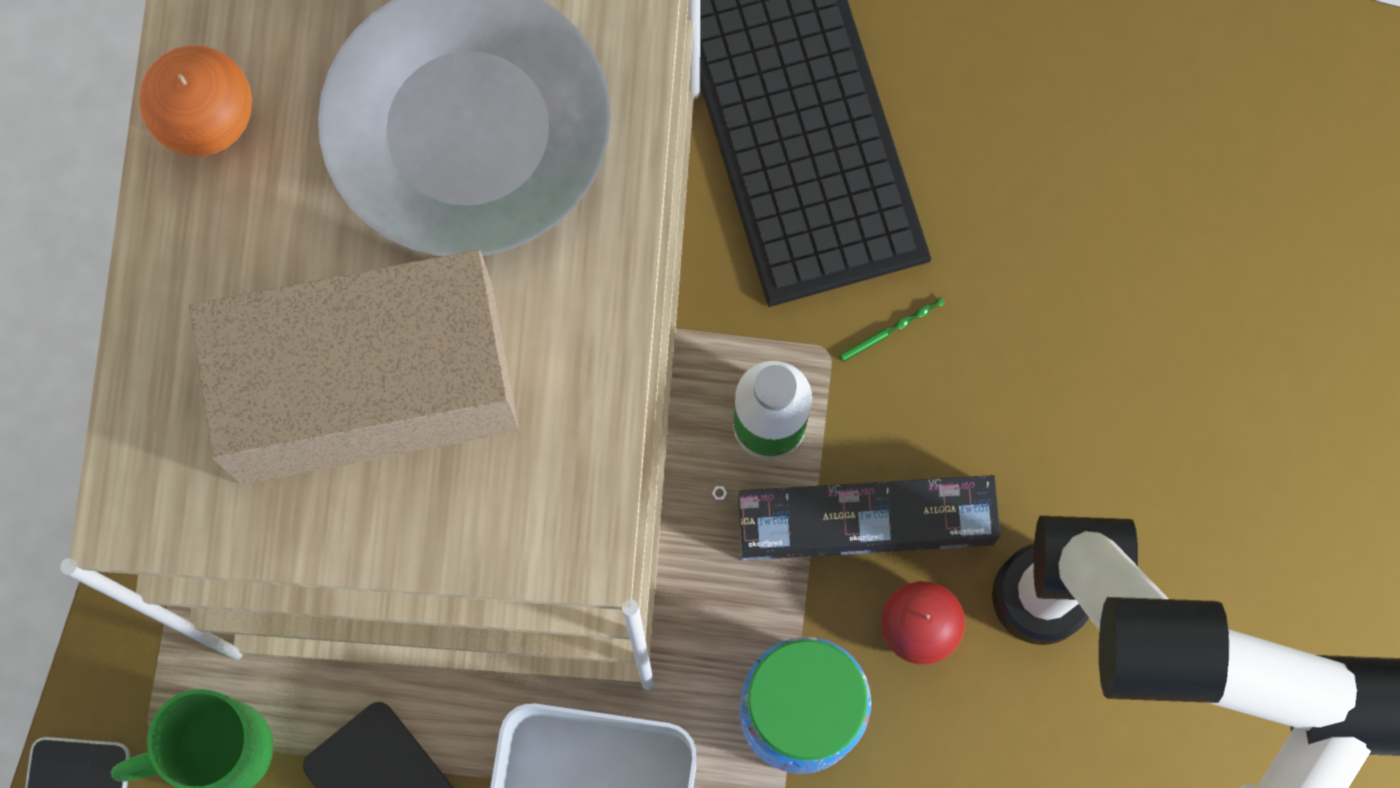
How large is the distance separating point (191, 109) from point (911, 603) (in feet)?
2.159

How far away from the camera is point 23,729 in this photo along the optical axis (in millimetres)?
2324

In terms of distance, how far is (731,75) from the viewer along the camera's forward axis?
5.662ft

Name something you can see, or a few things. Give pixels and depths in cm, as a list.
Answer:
- box [868, 517]: 162.3 cm
- jar [804, 705]: 152.4 cm

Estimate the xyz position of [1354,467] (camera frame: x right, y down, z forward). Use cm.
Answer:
(49.4, 5.5, 167.6)

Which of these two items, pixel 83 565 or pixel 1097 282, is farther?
pixel 1097 282

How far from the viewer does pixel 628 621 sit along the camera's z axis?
1226 millimetres

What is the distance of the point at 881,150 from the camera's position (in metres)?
1.713

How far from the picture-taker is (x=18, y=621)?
92.45 inches

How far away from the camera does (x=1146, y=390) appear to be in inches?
66.49

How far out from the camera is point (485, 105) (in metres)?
1.257

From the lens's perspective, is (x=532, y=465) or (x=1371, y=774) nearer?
(x=532, y=465)

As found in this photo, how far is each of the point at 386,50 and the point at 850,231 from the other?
1.758 feet

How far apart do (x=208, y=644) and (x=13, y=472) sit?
0.933 m

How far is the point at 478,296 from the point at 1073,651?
67.1 centimetres

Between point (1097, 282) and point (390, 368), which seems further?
point (1097, 282)

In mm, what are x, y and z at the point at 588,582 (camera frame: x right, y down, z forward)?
(-60, 102, 1202)

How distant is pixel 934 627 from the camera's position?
1.594m
